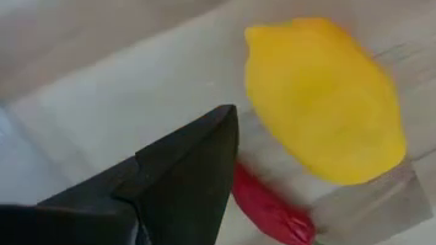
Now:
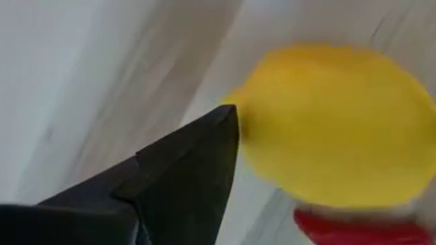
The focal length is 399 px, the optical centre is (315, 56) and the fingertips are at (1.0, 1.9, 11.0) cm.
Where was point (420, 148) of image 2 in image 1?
[382, 149]
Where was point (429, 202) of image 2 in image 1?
[330, 203]
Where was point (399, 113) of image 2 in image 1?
[382, 120]
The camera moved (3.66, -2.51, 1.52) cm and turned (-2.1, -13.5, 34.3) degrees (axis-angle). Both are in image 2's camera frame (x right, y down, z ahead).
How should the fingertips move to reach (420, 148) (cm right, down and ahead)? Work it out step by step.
Same point in image 1: (382, 149)
Lens distortion: small
With the camera's turn undone = (382, 149) rotated by (2.1, 13.5, -34.3) degrees = (519, 55)
Disparity in x = 519 − 420 = 99 px
Pixels from centre = 519 − 315 = 204 px
Depth = (focal length × move right − pixels from centre × move ahead) ÷ disparity = (399 × 3.66 − 204 × 1.52) ÷ 99 = (1460.34 − 310.08) ÷ 99 = 1150.26 ÷ 99 = 11.6 cm
Right of the camera = (x − centre x) × depth ÷ focal length = (420 − 315) × 11.6 ÷ 399 = 3.1 cm
Down from the camera = (y − centre y) × depth ÷ focal length = (148 − 56) × 11.6 ÷ 399 = 2.7 cm
Offset = (right, down, depth) − fingertips = (3.1, 2.7, 11.6) − (1.0, 1.9, 11.0) = (2.1, 0.8, 0.6) cm
Between the fingers? maybe
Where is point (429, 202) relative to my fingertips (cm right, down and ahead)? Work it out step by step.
Same point in image 1: (330, 203)
Lens distortion: small
With the camera's turn undone = (330, 203) rotated by (2.1, 13.5, -34.3) degrees = (502, 132)
Disparity in x = 502 − 429 = 73 px
Pixels from centre = 502 − 315 = 187 px
Depth = (focal length × move right − pixels from centre × move ahead) ÷ disparity = (399 × 3.66 − 187 × 1.52) ÷ 73 = (1460.34 − 284.24) ÷ 73 = 1176.1 ÷ 73 = 16.1 cm
Right of the camera = (x − centre x) × depth ÷ focal length = (429 − 315) × 16.1 ÷ 399 = 4.6 cm
Down from the camera = (y − centre y) × depth ÷ focal length = (202 − 56) × 16.1 ÷ 399 = 5.9 cm
Offset = (right, down, depth) − fingertips = (4.6, 5.9, 16.1) − (1.0, 1.9, 11.0) = (3.6, 4.0, 5.1) cm
Between the fingers? no
